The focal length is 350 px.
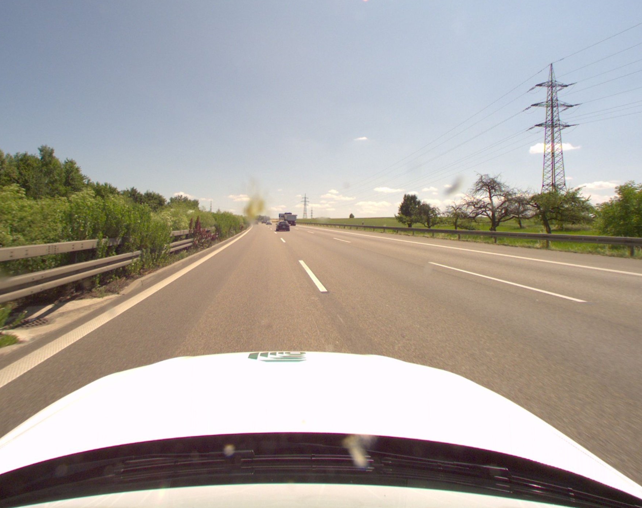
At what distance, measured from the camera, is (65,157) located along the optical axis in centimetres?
5312

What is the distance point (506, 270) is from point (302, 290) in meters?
6.35

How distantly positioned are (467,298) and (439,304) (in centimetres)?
89

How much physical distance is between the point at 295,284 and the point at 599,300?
5.61 m

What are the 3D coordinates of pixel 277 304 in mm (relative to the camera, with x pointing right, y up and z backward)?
(-821, -886, -6457)

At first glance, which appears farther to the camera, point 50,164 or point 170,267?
point 50,164

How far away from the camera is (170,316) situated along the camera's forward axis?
556 cm

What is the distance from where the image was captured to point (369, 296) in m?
7.15

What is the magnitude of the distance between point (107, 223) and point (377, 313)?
6.50 metres

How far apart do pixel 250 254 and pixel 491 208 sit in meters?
44.4

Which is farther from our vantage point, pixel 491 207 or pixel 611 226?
pixel 491 207

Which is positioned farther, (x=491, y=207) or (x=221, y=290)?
(x=491, y=207)

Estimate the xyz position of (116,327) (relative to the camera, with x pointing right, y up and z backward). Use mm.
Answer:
(-2977, -1059, -4894)

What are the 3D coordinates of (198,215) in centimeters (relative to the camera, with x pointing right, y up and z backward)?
(-733, 221, -2000)

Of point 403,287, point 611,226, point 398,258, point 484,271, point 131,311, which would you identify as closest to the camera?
point 131,311

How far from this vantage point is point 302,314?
19.0 ft

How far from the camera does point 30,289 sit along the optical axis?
493 cm

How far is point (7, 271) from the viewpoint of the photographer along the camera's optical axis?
5.11 m

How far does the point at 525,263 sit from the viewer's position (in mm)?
12520

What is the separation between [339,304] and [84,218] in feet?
18.4

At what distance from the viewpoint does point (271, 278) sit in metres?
9.39

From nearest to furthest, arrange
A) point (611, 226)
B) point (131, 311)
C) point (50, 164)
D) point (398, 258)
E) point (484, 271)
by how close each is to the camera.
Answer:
point (131, 311)
point (484, 271)
point (398, 258)
point (611, 226)
point (50, 164)

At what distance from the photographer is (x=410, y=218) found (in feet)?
230
